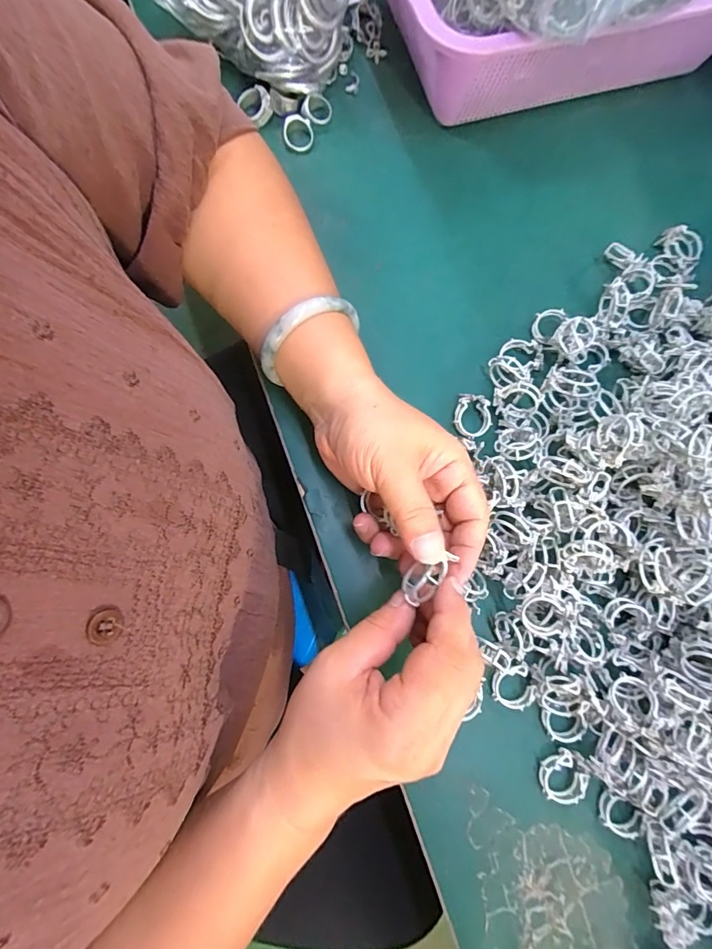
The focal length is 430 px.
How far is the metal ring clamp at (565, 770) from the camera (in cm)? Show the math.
Endpoints: (564, 748), (564, 805)
Actual span ≈ 3.5 cm
Span in pixels = 805 - 748 = 57 px
Depth = focal length × actual span / span in pixels = 430 × 3.5 / 57 = 26.4 cm
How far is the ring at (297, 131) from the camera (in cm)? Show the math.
Endpoints: (298, 113), (298, 154)
Actual span ≈ 3.2 cm
Span in pixels = 154 - 113 = 41 px
Depth = focal length × actual span / span in pixels = 430 × 3.2 / 41 = 33.6 cm
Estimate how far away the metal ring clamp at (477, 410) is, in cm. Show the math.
Endpoints: (472, 394), (472, 439)
Actual span ≈ 3.2 cm
Span in pixels = 439 - 394 = 45 px
Depth = focal length × actual span / span in pixels = 430 × 3.2 / 45 = 30.6 cm
